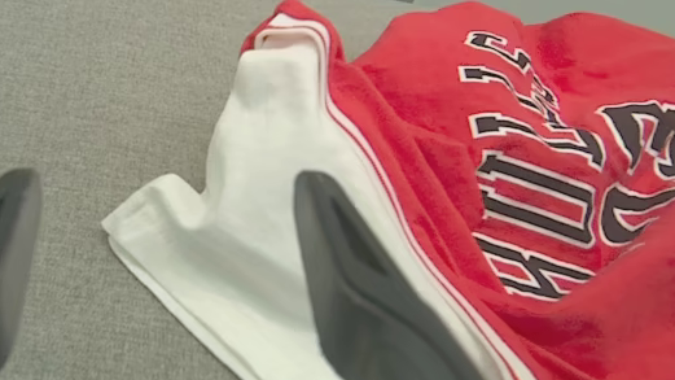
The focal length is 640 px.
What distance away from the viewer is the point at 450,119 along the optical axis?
26.9 centimetres

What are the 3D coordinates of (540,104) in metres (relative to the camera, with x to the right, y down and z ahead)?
(0.084, -0.037, 0.308)

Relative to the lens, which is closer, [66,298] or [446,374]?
[446,374]

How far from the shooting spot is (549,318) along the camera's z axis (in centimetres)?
22.6

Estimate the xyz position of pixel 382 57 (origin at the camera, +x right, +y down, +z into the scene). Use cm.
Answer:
(1.9, -5.7, 29.2)

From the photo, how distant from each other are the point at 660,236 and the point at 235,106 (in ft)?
0.53

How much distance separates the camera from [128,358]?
18.3cm

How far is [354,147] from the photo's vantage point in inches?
8.34

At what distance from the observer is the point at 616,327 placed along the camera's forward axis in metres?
0.24

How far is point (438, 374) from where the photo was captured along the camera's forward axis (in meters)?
0.08

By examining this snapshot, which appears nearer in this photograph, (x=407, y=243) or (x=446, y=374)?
(x=446, y=374)

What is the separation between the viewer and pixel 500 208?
262 mm

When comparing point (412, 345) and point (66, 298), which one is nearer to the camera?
point (412, 345)

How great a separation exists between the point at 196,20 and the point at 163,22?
0.02 metres

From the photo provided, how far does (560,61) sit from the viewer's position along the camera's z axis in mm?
380

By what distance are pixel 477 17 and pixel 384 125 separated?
0.411ft

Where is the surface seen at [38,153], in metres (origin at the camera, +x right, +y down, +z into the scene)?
(-0.111, -0.013, 0.224)

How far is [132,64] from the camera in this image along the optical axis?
0.29 metres

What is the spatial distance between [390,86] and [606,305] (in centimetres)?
10.9

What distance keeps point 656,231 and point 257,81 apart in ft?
0.52

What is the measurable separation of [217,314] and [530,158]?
135 millimetres
